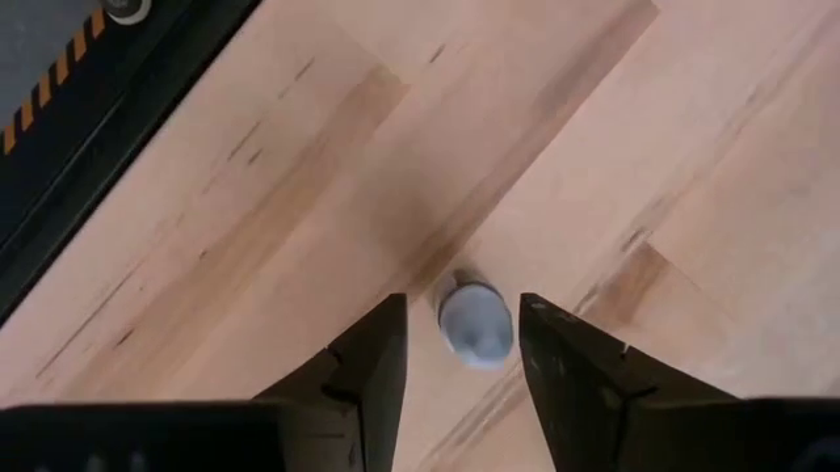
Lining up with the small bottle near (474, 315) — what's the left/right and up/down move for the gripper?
Right: 0.003 m / down: 0.006 m.
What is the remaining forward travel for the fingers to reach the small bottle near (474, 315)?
Roughly 0.007 m.
